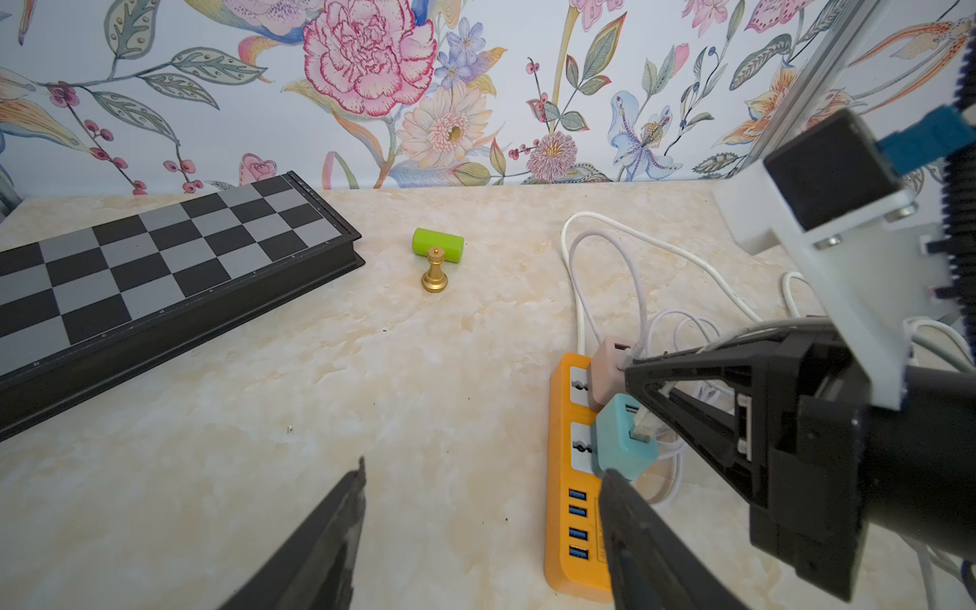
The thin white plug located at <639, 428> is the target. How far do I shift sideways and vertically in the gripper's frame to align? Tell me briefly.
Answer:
The gripper should go 95mm to the right and 72mm down.
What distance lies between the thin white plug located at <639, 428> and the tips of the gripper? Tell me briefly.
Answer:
Looks like 149mm.
